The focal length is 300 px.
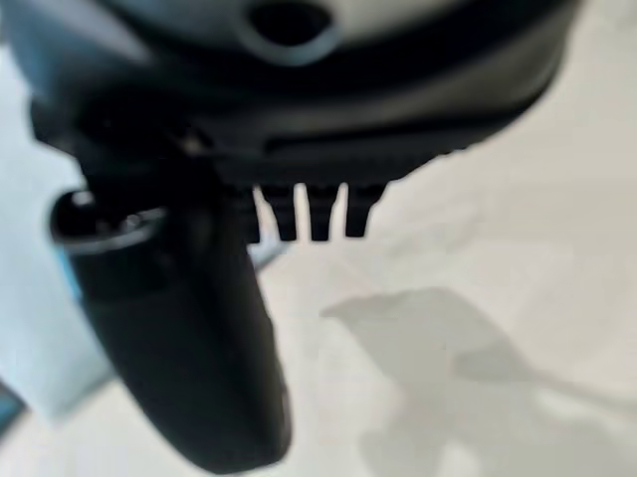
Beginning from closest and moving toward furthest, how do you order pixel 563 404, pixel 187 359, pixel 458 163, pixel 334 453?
pixel 187 359
pixel 563 404
pixel 334 453
pixel 458 163

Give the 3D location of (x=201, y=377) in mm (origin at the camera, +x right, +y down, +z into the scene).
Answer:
(-26, 29, 67)

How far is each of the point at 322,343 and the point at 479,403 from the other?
5.05 inches

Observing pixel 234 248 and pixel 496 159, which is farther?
pixel 496 159

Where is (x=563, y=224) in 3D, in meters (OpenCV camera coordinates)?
(0.175, -0.018, 0.213)

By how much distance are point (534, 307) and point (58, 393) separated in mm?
498

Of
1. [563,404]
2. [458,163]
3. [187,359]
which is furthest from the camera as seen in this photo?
[458,163]

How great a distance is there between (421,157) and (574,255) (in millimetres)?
206

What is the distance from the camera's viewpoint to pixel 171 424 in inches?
2.88

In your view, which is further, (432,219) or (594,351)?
(432,219)

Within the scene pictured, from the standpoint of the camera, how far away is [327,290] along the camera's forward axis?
0.985 ft

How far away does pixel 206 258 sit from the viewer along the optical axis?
0.061m

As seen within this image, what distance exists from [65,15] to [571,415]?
244 millimetres

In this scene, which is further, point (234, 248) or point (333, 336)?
point (333, 336)

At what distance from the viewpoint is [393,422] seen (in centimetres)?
20.8

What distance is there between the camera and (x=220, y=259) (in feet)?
0.208

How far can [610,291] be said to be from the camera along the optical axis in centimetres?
17.9

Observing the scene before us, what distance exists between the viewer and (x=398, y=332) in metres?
0.239

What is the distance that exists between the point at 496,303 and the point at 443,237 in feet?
0.233

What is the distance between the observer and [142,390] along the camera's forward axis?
0.067 metres

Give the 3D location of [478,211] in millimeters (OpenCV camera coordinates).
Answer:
(137, -32, 254)

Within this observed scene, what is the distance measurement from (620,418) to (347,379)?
0.528 ft

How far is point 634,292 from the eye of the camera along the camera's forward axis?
173 millimetres
